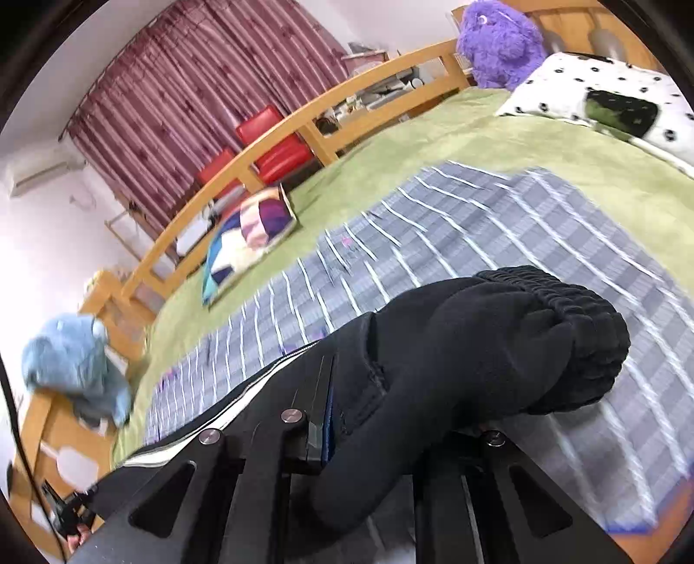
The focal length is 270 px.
In this image, the depth of pixel (495, 120) is roughly 531 mm.
The picture puts pixel (378, 282) at a depth of 358 mm.
Pixel (495, 120) lies at a distance from pixel (528, 246) of about 537 mm.
Between pixel (328, 144) and pixel (482, 168), the one that lies farther from the camera is pixel (328, 144).
Comparing how far pixel (528, 246) and pixel (272, 99) are from the camera, the nearer is pixel (528, 246).
Measured point to point, pixel (328, 144) and pixel (482, 168) are 639 mm apart.
A string stretched from pixel (178, 178) to pixel (272, 99) would measure 1055 mm.
